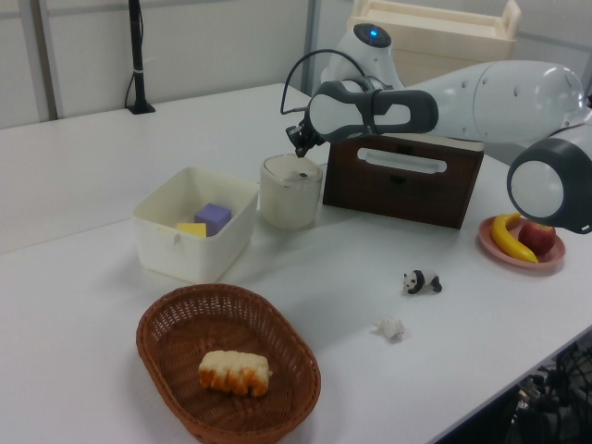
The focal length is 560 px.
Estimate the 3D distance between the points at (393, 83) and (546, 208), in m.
0.404
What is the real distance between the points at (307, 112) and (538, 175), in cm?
57.1
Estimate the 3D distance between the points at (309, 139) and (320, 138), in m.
0.029
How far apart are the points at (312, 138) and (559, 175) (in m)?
0.620
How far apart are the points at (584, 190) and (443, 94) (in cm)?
24.0
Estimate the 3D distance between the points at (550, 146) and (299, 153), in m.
0.663
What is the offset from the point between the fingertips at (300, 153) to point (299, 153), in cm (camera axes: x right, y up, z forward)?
-0.2, -0.2, -1.7
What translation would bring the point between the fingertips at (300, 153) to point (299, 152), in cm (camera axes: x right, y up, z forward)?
-0.2, 0.0, -2.0
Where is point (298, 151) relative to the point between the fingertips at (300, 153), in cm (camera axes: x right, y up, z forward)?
-0.4, 0.1, -2.3
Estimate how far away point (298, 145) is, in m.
1.189
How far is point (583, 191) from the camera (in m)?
0.616
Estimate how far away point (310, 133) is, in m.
1.160
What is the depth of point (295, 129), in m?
1.149
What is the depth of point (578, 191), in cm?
61.7
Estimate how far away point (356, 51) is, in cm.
94.8
